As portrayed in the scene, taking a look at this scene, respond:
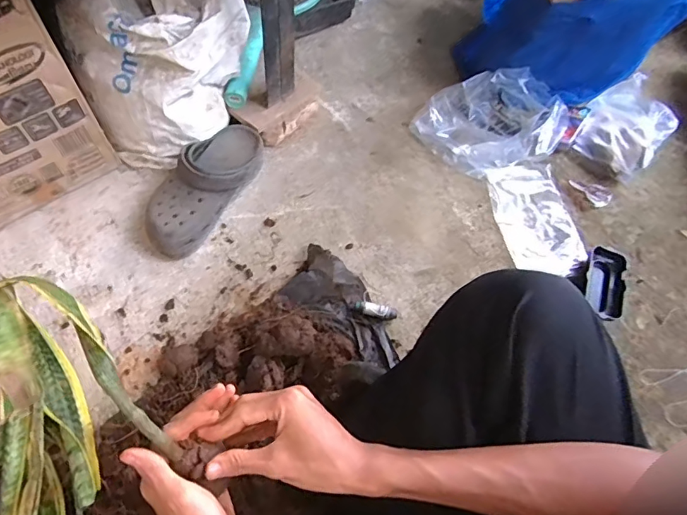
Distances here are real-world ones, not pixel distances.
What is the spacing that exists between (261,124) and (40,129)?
1.032 ft

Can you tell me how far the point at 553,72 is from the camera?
2.673 feet

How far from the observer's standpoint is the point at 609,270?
2.403 ft

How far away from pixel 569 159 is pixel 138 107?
0.688m

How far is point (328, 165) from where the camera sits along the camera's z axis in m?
0.797

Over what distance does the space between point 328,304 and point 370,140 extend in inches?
12.24

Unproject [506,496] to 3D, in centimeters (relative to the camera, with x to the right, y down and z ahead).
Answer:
(12.0, 17.7, 36.7)

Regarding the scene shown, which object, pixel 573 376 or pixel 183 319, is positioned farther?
pixel 183 319

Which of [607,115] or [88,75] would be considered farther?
[607,115]

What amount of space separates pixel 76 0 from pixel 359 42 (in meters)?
0.531

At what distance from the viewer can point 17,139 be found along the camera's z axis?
60.0 centimetres

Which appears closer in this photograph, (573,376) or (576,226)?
(573,376)

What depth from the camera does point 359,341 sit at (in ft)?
2.194

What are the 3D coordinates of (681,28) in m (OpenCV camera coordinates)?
(0.590, -0.402, 0.897)

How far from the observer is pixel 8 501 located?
519 millimetres

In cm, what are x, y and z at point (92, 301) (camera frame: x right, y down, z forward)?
(-35.9, 6.3, 65.4)

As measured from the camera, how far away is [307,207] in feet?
2.473

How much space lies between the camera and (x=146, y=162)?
75.4 cm

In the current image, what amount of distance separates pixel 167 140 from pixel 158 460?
51.6cm

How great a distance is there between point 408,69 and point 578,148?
0.336 m

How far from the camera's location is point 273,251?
0.712 metres

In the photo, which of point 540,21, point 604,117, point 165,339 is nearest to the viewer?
point 165,339

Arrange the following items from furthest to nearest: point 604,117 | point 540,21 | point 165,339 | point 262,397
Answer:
point 604,117
point 540,21
point 165,339
point 262,397
